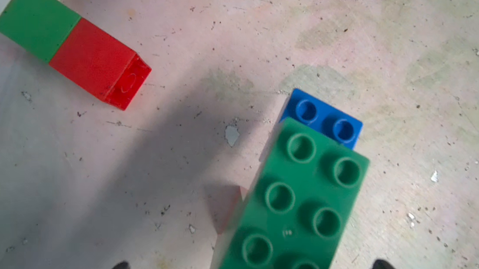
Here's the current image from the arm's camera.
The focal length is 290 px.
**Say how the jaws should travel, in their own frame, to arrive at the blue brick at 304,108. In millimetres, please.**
right by 20 millimetres, up by 36 millimetres and forward by 34 millimetres

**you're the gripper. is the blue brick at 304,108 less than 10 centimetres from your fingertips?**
yes

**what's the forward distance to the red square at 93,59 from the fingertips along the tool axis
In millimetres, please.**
91 millimetres

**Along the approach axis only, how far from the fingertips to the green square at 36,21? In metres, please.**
0.101 metres

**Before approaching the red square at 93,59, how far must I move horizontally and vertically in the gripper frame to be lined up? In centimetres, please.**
left by 8.6 centimetres and up by 3.4 centimetres

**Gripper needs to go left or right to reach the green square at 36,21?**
left

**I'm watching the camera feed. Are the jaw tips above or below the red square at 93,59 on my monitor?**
below

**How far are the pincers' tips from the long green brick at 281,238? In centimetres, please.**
1.6 centimetres

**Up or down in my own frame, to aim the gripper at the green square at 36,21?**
up

